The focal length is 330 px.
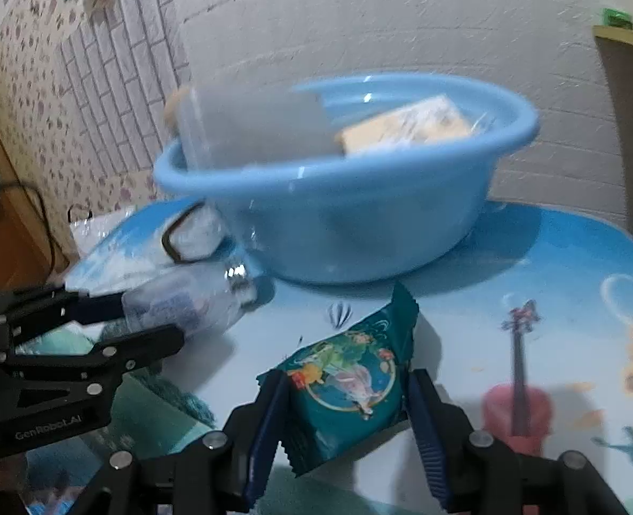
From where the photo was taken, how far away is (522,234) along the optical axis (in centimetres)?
20.9

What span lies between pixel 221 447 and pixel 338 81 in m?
0.327

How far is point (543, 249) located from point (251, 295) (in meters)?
0.203

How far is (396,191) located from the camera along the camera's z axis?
13.5cm

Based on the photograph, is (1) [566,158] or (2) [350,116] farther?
(1) [566,158]

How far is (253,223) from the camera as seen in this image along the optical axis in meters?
0.163

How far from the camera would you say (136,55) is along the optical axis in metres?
0.695

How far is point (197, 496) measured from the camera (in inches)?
2.10

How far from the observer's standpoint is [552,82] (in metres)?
0.448

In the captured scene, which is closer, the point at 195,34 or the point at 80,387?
the point at 80,387

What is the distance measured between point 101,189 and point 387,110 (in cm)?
128.8

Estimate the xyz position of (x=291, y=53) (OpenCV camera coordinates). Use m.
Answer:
(-0.065, -0.444, 0.611)

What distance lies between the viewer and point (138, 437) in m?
0.143

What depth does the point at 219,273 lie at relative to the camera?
187 mm

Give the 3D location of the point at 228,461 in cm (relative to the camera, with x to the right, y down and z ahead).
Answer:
(-2.4, 5.1, 7.0)

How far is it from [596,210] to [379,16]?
0.643 metres

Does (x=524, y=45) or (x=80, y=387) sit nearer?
(x=80, y=387)

